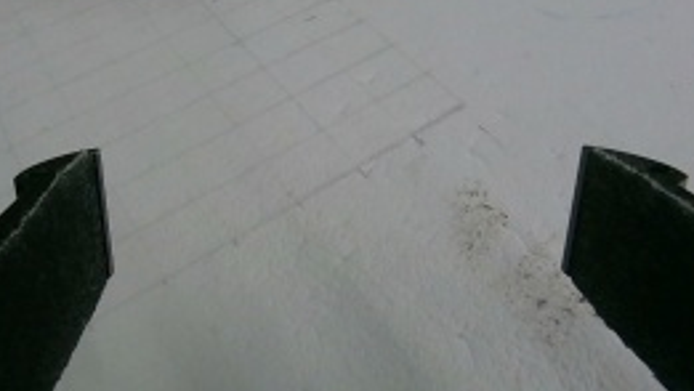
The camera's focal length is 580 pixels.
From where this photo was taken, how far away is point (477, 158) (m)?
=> 0.197m
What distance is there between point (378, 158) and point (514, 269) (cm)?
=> 5.4cm
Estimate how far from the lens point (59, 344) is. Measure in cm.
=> 8.1cm
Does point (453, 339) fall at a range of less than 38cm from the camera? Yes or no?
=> yes
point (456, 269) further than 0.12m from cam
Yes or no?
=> yes
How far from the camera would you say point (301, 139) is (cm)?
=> 20.0cm
